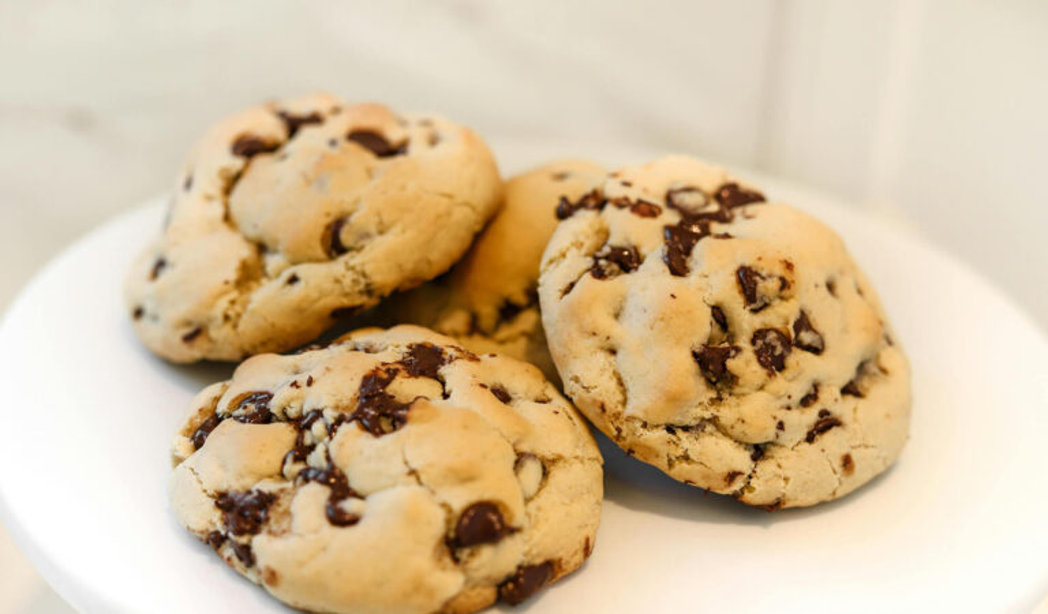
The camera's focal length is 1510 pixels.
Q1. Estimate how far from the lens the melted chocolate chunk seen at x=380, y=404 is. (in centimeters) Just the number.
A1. 28.8

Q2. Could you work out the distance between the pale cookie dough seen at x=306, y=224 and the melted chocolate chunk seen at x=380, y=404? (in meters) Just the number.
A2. 0.056

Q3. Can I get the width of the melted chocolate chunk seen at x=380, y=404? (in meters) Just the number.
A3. 0.013

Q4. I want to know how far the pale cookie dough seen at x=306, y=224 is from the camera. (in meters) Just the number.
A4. 0.326

